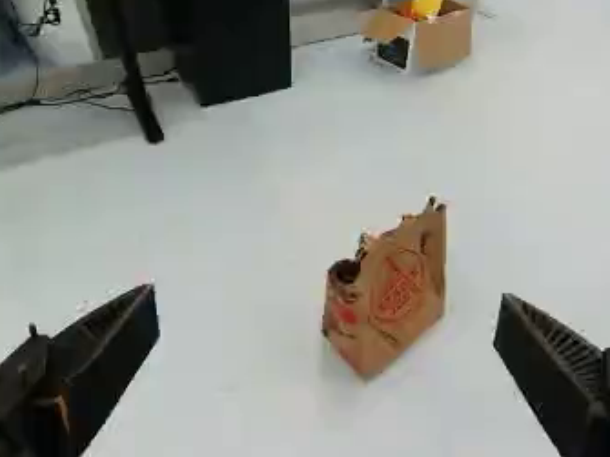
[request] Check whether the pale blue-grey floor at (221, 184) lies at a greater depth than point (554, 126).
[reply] no
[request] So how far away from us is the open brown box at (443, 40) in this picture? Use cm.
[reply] 215 cm
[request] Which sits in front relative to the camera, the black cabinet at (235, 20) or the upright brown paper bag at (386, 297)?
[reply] the upright brown paper bag
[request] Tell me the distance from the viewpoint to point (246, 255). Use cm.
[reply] 133 cm
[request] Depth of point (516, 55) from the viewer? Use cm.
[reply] 241 cm
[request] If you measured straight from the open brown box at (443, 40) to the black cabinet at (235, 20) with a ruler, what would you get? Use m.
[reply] 1.07 m
